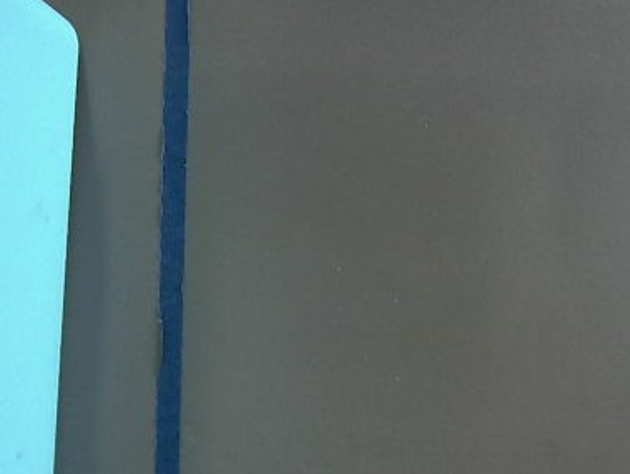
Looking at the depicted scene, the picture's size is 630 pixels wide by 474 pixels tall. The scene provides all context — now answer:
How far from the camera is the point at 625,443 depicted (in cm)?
32.2

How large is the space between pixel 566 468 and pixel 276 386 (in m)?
0.129

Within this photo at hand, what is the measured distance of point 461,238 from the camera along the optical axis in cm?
31.9

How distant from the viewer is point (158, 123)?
1.056 ft

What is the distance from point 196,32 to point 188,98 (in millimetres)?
27

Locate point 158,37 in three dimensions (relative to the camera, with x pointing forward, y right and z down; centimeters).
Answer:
(31.9, -6.3, -8.1)

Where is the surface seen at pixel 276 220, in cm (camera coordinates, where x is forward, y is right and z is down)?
(32.3, -1.6, -0.7)

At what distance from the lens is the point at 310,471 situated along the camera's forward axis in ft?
1.087

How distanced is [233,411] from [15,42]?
0.548 feet

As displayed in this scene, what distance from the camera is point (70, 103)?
31.7 centimetres

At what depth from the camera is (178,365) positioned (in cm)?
33.0

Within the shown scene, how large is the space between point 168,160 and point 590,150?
0.176 metres

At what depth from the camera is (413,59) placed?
0.313 meters

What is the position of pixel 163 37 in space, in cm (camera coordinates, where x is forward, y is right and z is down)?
(31.9, -6.1, -8.1)

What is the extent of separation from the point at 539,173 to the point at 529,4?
0.071 meters

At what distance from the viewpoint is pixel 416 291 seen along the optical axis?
32.2 centimetres

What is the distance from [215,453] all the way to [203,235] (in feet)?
0.301

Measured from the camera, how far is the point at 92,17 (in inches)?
12.58
